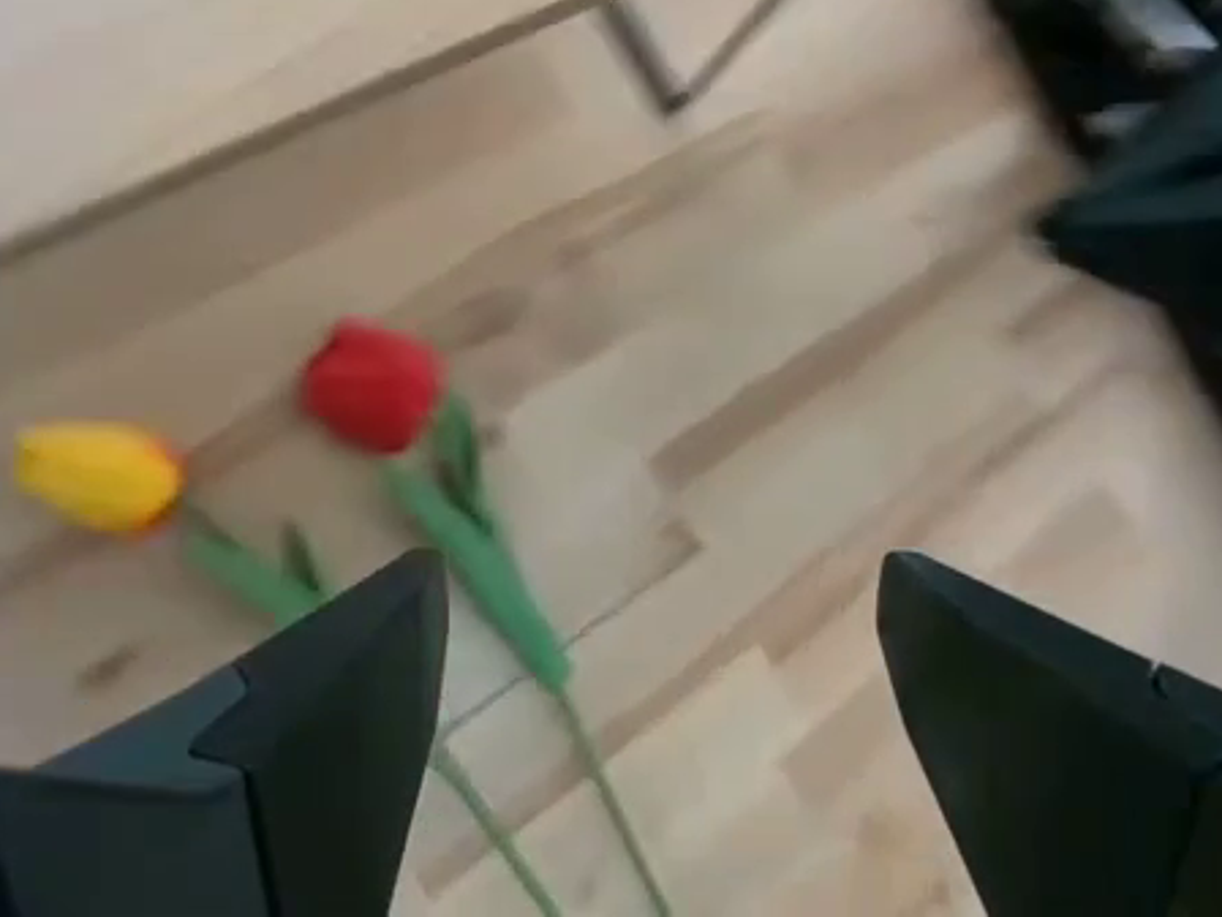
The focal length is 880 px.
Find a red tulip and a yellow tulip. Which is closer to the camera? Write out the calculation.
Red tulip: pixel (374, 382), depth: about 32.7 cm
Yellow tulip: pixel (99, 472), depth: about 27.7 cm
Compare the depths: 27.7 < 32.7
Closer to the camera: yellow tulip
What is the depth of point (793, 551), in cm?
37.8
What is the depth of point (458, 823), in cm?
32.1
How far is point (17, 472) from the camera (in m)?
0.274
